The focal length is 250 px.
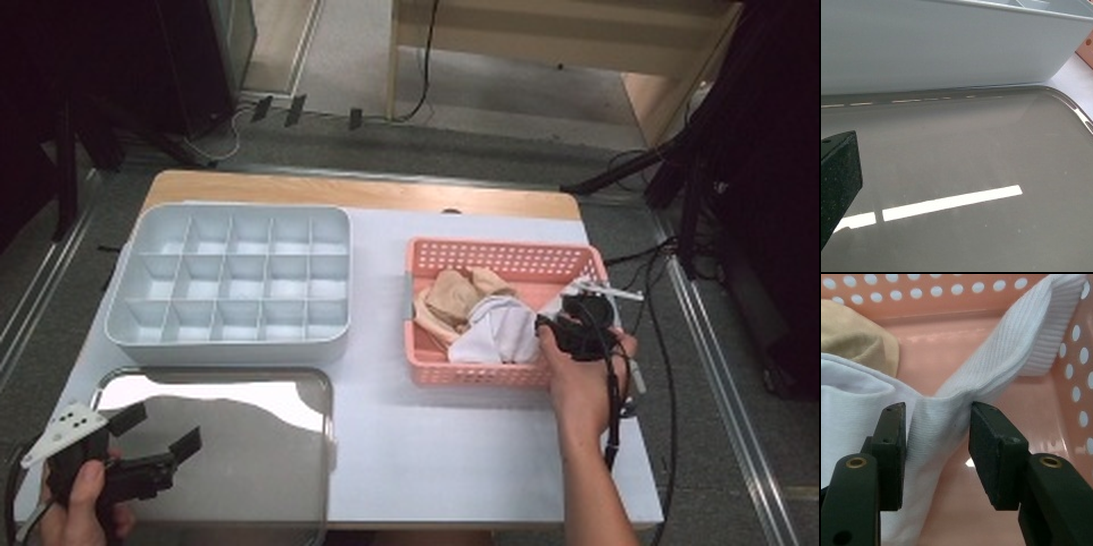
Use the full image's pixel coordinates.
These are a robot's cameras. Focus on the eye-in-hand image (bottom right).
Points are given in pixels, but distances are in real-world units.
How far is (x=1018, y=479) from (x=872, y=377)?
7.1 cm

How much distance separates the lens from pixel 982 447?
88 mm

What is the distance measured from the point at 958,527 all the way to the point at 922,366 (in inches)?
4.29

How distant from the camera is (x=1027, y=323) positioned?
0.106 meters

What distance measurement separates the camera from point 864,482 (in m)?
0.059

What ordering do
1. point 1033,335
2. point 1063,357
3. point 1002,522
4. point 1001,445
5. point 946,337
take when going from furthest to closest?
point 946,337, point 1063,357, point 1002,522, point 1033,335, point 1001,445

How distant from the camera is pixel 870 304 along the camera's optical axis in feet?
0.590

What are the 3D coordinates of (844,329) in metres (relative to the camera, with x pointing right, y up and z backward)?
(-0.076, 0.055, -0.156)

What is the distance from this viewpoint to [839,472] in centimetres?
6.1

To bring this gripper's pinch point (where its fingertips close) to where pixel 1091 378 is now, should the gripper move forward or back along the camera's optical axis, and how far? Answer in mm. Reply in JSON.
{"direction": "forward", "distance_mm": 25}

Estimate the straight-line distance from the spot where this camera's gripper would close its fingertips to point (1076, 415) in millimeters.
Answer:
85

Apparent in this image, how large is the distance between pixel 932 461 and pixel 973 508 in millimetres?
61

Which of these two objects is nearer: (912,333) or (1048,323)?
(1048,323)

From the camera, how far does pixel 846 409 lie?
96mm

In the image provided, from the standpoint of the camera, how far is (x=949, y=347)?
18.7 centimetres

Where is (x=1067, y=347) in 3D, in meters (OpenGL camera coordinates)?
(0.065, 0.037, -0.158)

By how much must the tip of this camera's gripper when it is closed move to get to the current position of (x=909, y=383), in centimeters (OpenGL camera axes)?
(-2.5, 2.8, -6.1)

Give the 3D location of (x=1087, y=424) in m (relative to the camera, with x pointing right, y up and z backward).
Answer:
(0.068, -0.007, -0.141)

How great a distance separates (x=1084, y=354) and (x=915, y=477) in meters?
0.111

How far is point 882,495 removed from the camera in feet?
0.237

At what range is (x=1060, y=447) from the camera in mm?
157

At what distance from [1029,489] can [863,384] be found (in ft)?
0.251

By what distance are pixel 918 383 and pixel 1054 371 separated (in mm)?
91

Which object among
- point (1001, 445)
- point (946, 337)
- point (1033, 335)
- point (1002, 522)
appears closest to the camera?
point (1001, 445)

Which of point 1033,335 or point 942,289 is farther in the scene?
point 942,289

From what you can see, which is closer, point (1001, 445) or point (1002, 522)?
point (1001, 445)

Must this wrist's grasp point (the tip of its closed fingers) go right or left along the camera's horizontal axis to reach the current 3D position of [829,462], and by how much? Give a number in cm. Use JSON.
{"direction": "left", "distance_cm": 4.4}
